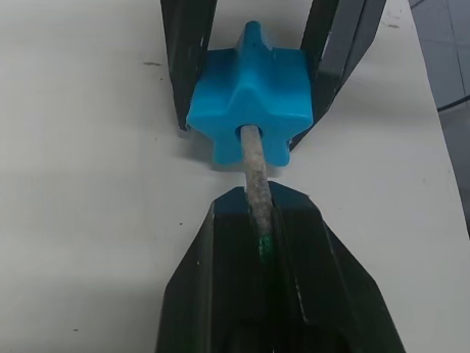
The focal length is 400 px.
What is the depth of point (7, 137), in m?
0.126
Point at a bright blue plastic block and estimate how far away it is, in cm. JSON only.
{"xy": [254, 84], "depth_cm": 10.1}
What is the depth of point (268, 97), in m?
0.104
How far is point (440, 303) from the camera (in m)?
0.113
